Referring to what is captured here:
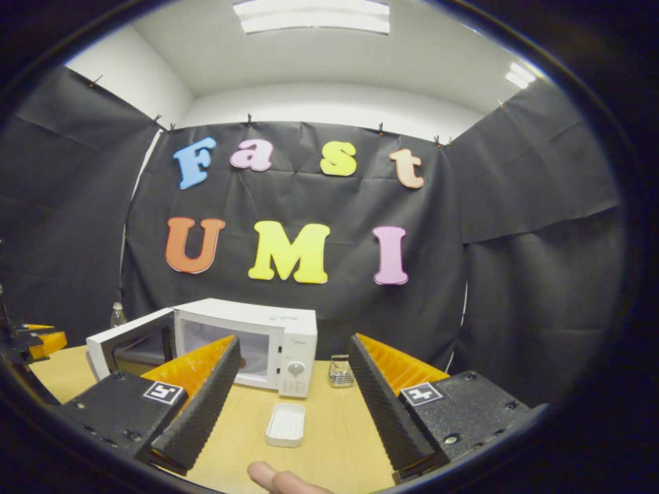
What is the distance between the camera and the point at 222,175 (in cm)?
98.9

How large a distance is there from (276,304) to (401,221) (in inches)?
28.89

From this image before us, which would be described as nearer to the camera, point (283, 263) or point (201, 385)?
point (201, 385)

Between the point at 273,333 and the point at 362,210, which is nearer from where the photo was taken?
the point at 273,333

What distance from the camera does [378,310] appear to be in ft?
3.088

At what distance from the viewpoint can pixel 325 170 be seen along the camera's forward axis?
106.4 cm

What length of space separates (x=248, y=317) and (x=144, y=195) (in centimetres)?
93.5

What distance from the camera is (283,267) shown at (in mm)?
950

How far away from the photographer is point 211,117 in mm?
1162

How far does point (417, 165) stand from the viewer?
3.611ft

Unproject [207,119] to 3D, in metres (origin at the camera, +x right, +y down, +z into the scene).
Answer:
(-0.831, -1.094, 1.163)

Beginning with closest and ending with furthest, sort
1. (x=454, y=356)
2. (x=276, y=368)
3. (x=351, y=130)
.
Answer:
(x=276, y=368) → (x=454, y=356) → (x=351, y=130)

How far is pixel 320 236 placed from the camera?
0.996 m

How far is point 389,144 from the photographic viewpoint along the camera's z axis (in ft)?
3.719

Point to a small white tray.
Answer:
(285,423)

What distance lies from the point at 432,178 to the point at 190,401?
1.306m

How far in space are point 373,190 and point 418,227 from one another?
0.991 feet

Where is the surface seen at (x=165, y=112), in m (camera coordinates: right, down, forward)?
(-1.162, -1.212, 0.999)
